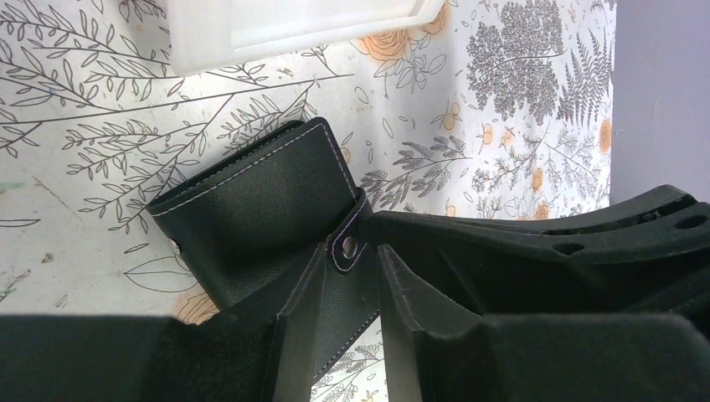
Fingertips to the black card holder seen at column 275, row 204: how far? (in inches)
1.4

